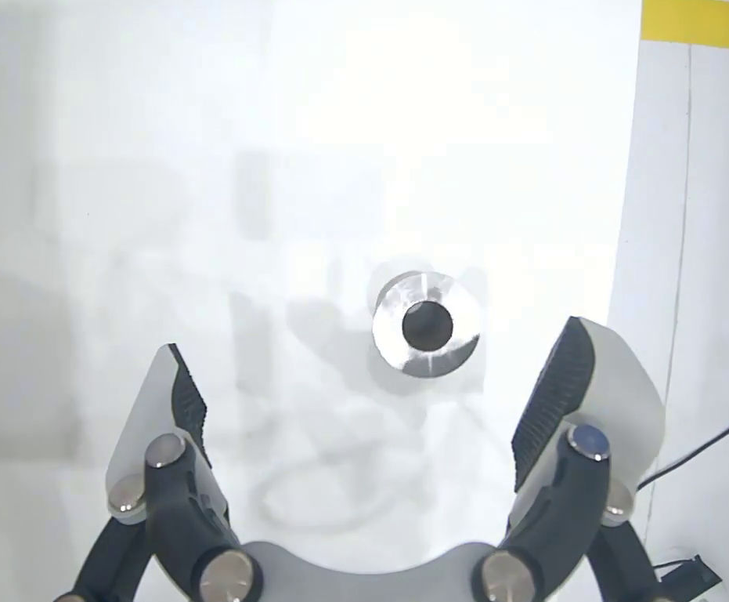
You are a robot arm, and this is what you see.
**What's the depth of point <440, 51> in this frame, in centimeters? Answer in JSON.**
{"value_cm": 17.0}

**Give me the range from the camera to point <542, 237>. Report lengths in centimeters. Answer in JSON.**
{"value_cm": 17.9}

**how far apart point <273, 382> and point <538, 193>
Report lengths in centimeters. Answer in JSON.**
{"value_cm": 16.0}

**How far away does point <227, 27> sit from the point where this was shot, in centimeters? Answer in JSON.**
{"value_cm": 17.4}

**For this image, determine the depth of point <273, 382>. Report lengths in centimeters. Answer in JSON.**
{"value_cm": 19.4}

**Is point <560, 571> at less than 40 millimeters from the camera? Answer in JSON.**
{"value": false}

